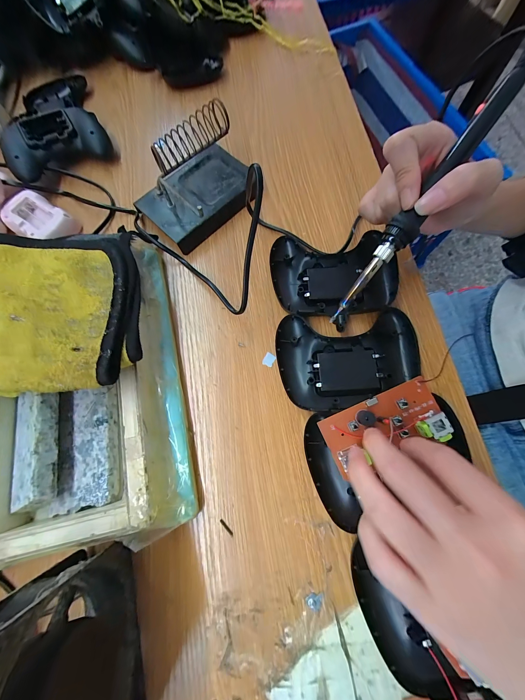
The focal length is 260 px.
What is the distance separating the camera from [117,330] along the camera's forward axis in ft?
0.658

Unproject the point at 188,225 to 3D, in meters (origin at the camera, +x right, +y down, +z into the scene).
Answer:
(-0.081, -0.137, 0.279)

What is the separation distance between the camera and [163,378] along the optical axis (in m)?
0.234

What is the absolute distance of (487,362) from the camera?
0.294 meters

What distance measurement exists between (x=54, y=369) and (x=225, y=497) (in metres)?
0.168

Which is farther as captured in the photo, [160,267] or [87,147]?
[87,147]

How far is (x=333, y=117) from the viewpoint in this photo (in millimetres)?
343

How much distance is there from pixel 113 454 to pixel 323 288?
9.53 inches

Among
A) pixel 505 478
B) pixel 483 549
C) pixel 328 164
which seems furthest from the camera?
pixel 328 164

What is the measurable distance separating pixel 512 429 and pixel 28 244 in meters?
0.494

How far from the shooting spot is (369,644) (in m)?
0.186

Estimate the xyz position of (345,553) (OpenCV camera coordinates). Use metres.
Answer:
(0.065, 0.160, 0.204)

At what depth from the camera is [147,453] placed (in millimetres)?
198

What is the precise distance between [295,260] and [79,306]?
0.208 m

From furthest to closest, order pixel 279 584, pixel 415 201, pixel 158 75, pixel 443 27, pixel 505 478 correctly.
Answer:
pixel 443 27
pixel 158 75
pixel 505 478
pixel 279 584
pixel 415 201

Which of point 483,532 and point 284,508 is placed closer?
point 483,532

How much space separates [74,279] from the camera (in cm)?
22.0

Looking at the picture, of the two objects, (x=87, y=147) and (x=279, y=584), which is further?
(x=87, y=147)

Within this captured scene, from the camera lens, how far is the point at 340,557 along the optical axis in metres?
0.203

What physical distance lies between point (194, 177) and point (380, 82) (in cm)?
122.6

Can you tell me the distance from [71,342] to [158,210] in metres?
0.174

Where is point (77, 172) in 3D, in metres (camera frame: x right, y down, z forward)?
(-0.237, -0.228, 0.325)

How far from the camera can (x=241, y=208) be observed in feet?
0.986
